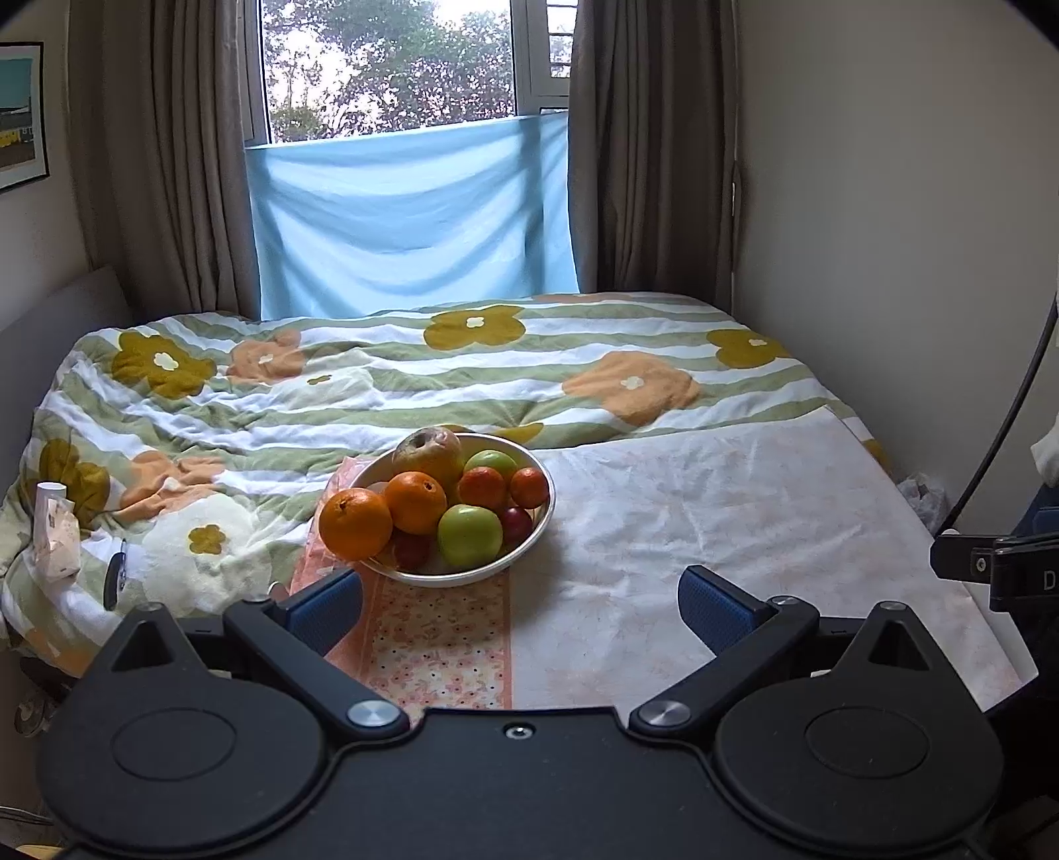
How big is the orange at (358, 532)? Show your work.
Physical span ≈ 5.7 cm
Edges: (340, 490), (369, 557)
Span in pixels = sqrt((369 - 340)^2 + (557 - 490)^2) = 73 px
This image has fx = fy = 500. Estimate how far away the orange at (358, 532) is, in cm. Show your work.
Depth = focal length * physical span / span in pixels = 500 * 5.7 / 73 = 39.0 cm
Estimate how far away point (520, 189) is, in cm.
149.8
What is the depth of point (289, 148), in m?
1.26
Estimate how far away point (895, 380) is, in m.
0.88
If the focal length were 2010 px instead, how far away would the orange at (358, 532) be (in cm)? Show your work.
Depth = focal length * physical span / span in pixels = 2010 * 5.7 / 73 = 156.9 cm
